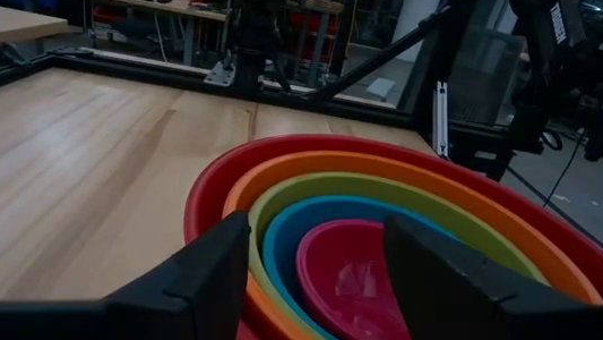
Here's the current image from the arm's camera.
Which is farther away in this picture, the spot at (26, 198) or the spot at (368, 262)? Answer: The spot at (26, 198).
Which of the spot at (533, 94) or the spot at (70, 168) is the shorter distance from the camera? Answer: The spot at (70, 168).
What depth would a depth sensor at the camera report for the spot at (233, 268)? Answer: Around 3.2 inches.
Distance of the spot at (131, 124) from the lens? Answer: Around 20.3 inches.
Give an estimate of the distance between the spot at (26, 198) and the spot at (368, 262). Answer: Around 12.4 inches.
